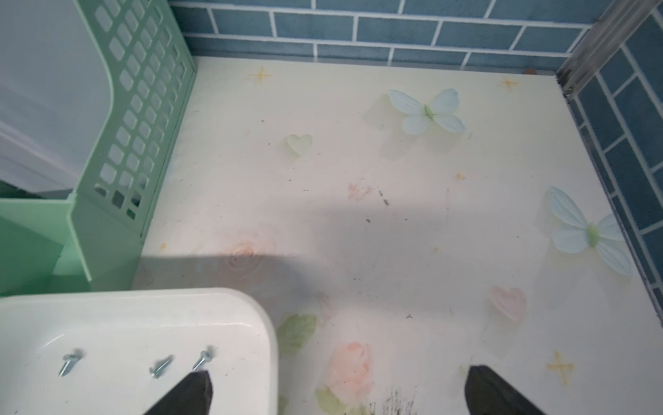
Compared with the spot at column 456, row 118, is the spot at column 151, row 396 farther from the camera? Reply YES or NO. NO
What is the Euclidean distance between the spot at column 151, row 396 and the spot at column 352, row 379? Looks like 18.0 centimetres.
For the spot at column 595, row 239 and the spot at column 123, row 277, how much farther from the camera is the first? Around 5.9 centimetres, I think.
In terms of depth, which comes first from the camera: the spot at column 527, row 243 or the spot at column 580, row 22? The spot at column 527, row 243 is closer.
